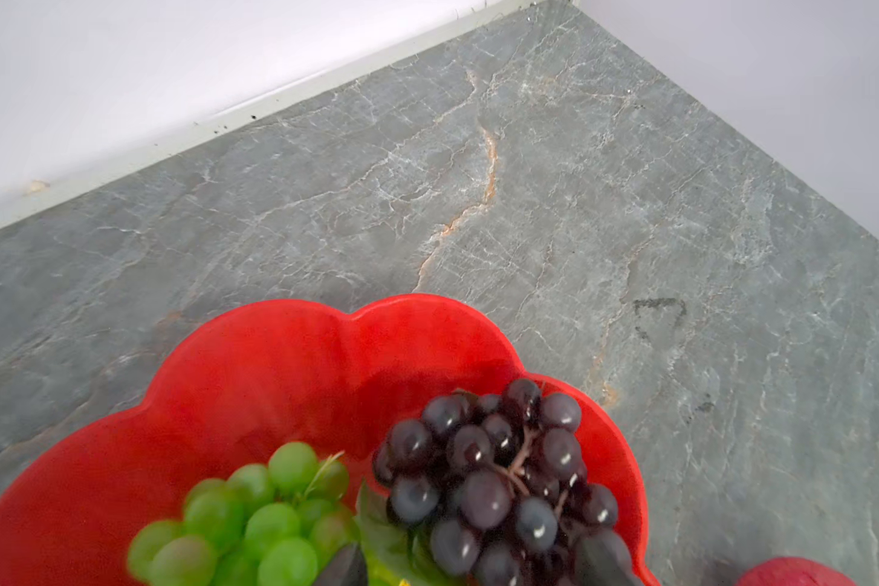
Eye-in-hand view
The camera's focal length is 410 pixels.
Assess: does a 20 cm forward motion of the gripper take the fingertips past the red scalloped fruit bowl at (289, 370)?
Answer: yes
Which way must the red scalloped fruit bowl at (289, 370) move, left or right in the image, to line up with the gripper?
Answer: right
